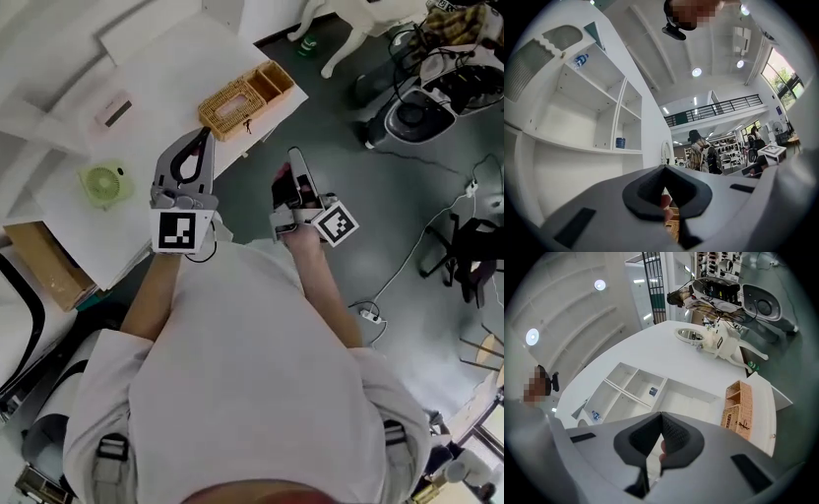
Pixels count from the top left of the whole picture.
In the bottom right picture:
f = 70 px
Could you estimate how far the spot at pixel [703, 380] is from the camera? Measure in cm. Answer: 82.9
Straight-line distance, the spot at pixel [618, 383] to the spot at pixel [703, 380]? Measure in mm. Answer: 1078
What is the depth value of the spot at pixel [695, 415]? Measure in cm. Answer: 67.3
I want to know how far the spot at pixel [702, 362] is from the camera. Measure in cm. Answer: 97.6
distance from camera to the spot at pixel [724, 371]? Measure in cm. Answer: 85.9
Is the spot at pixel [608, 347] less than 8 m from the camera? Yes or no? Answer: yes
